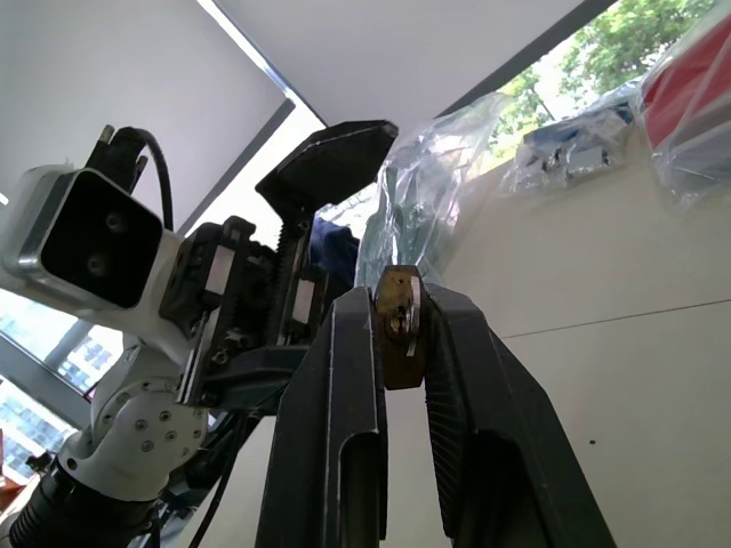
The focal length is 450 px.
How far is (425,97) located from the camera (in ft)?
2.655

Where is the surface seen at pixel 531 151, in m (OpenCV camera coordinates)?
(0.202, -0.144, 0.528)

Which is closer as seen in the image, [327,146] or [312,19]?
[327,146]

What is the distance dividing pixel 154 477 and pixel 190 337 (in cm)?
9.7

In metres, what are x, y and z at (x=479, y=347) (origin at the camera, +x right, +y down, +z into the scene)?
(0.019, 0.012, 0.072)

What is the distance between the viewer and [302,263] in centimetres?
18.8

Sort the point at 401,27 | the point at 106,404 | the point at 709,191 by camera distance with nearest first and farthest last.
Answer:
the point at 106,404 → the point at 709,191 → the point at 401,27

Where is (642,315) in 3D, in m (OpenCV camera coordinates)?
(0.178, 0.027, 0.281)

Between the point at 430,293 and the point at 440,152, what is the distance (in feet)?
1.907

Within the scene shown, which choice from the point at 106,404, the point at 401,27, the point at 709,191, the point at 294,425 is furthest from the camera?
the point at 401,27

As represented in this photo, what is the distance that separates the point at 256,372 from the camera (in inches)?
6.00

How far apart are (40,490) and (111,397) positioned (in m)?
0.058

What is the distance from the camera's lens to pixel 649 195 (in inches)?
14.03

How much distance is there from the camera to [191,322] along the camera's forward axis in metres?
0.173

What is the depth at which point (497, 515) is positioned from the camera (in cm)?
6.3

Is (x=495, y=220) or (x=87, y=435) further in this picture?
(x=495, y=220)

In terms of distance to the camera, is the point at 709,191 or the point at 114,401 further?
the point at 709,191

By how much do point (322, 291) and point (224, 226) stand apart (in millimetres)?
50

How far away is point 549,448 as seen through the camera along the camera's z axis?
2.35 inches

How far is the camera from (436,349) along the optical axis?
8.0 centimetres

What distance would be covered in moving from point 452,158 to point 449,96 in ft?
0.752

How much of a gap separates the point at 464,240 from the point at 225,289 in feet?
1.461

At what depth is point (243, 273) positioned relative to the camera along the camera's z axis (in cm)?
17.8
